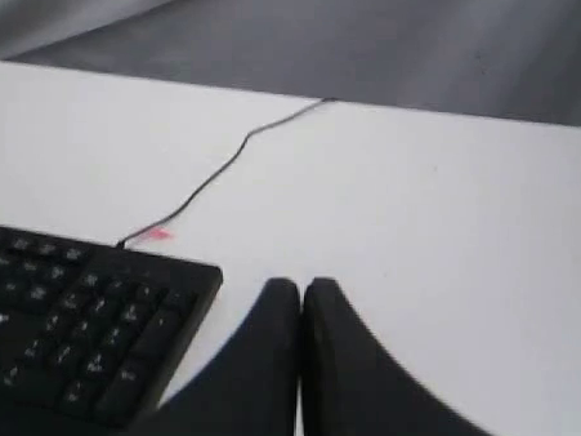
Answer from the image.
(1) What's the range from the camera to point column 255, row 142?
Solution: 589 millimetres
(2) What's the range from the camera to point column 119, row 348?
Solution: 338 millimetres
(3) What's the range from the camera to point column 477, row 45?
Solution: 1164 millimetres
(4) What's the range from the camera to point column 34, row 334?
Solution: 344 millimetres
